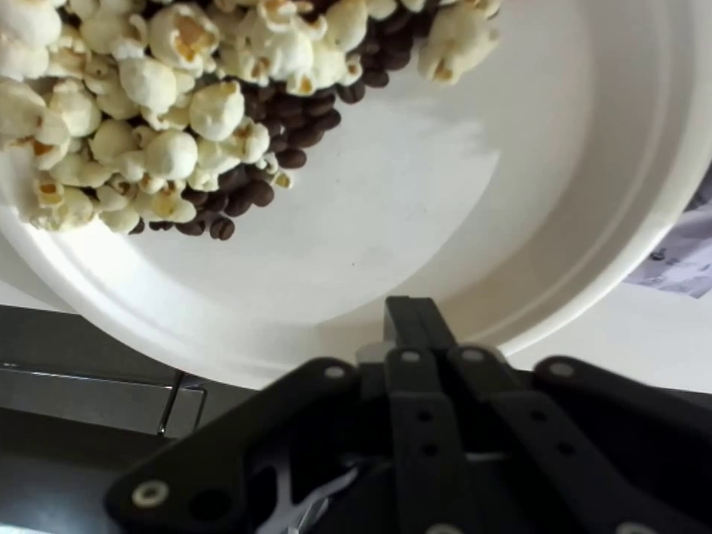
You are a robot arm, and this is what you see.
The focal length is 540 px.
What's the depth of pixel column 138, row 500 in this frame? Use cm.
8.1
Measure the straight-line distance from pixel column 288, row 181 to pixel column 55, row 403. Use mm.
1636
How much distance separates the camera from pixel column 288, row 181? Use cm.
18.0
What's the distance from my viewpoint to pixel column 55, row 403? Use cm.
151.4
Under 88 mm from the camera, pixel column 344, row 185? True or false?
false
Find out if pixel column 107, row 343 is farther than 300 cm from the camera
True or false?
false
